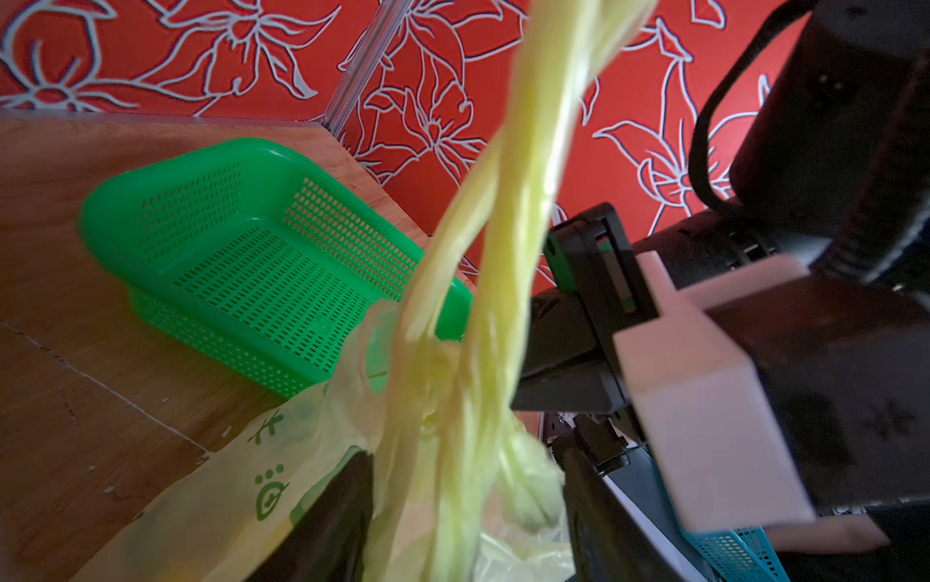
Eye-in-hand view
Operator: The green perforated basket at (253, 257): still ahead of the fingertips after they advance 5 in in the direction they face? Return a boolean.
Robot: True
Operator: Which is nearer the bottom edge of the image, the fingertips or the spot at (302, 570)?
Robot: The spot at (302, 570)
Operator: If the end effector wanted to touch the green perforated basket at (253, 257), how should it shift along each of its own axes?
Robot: 10.4 in left / 2.6 in down / 12.0 in forward
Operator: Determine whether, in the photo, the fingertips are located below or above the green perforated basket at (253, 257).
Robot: Below
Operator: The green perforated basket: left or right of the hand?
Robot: left
